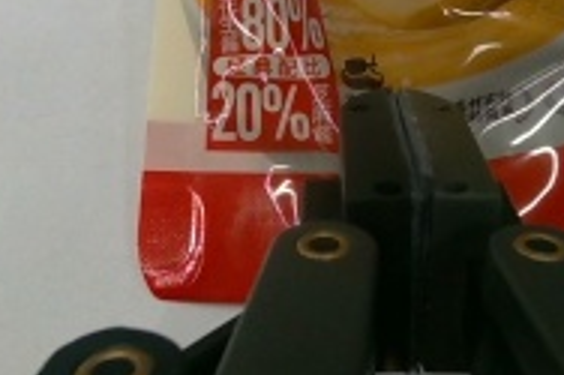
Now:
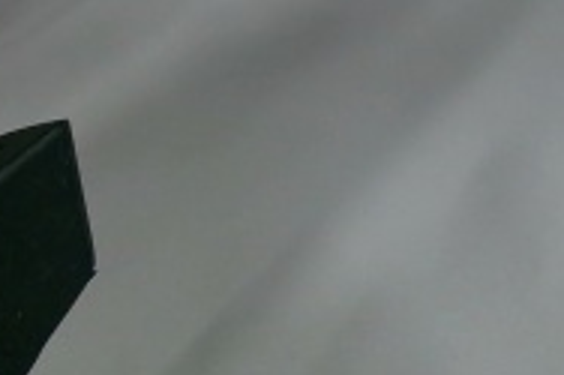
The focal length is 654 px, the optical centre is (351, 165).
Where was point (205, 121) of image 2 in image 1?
out of view
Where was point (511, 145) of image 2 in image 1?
out of view
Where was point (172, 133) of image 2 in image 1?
out of view
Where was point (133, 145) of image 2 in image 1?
out of view
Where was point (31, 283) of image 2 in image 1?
on the gripper
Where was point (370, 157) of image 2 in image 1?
out of view
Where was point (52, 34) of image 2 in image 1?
out of view
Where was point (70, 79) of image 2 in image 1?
out of view
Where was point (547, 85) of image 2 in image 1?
out of view
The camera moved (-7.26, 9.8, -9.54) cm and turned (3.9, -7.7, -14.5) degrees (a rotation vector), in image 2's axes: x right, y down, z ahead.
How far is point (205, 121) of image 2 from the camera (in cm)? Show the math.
Same point in image 1: out of view, so can't triangulate
Depth ≈ 16.1 cm
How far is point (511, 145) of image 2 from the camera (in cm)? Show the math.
Same point in image 1: out of view, so can't triangulate
Depth ≈ 16.2 cm
